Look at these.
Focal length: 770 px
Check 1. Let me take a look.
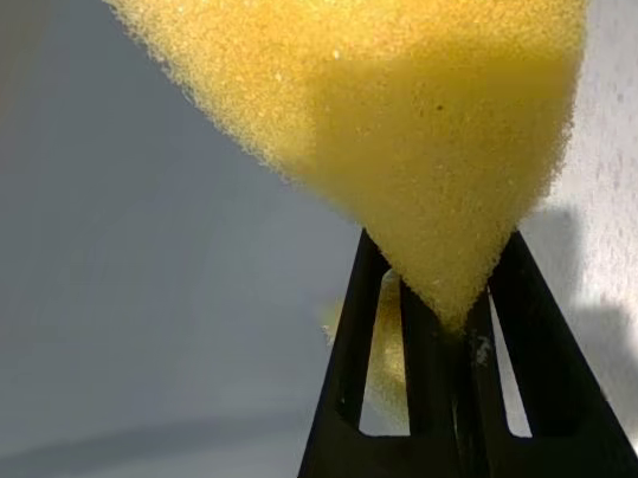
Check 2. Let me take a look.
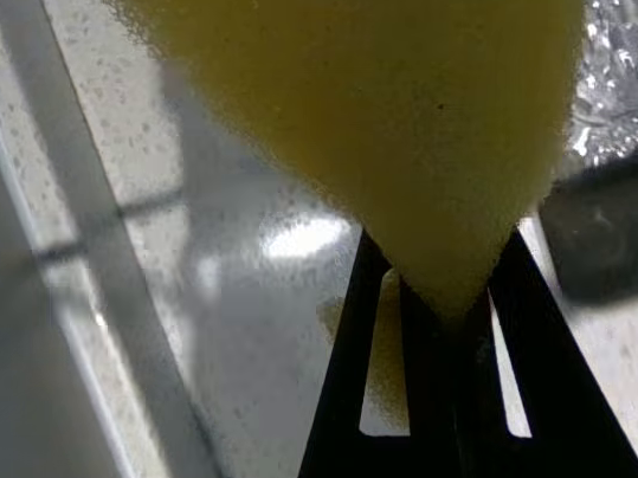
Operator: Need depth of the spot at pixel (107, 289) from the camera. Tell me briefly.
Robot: Roughly 28.1 centimetres from the viewpoint.
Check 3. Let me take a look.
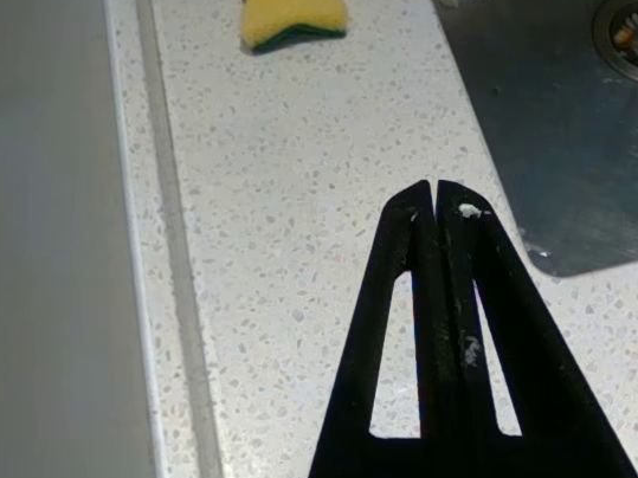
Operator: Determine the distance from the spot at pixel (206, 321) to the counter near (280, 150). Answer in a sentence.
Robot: That's roughly 9.4 centimetres.
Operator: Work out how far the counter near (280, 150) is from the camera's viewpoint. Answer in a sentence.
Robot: The depth is 38.3 centimetres.
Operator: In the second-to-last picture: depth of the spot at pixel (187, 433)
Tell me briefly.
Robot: Depth: 30.2 centimetres.
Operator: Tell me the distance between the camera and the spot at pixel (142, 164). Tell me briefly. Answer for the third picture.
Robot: About 33.6 centimetres.
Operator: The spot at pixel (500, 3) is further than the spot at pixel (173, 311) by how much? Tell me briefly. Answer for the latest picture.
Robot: About 39.3 centimetres further away.
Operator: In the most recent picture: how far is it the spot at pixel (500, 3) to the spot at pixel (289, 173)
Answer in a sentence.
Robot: That's roughly 41.7 centimetres.
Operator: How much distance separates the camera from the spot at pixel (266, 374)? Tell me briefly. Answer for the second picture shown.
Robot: 31.6 centimetres or so.
